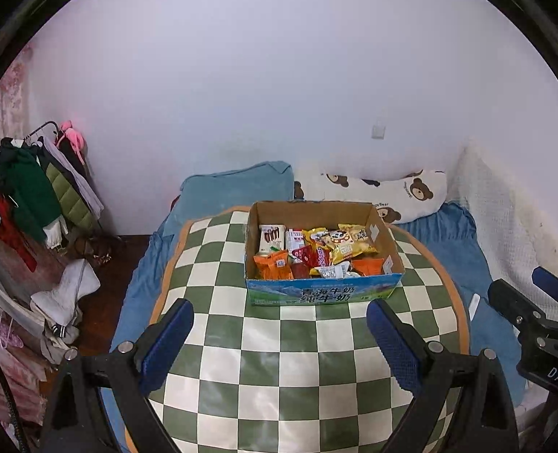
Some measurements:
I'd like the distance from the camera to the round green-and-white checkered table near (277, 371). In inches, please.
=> Roughly 14.7 inches
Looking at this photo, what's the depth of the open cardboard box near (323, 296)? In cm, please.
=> Roughly 44.7 centimeters
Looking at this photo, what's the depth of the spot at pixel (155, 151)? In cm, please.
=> Roughly 127.7 centimeters
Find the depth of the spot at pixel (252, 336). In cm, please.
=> Roughly 42.1 centimeters
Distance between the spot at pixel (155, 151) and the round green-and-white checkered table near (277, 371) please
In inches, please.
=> Roughly 57.6 inches
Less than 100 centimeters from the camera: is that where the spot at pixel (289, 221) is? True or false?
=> True
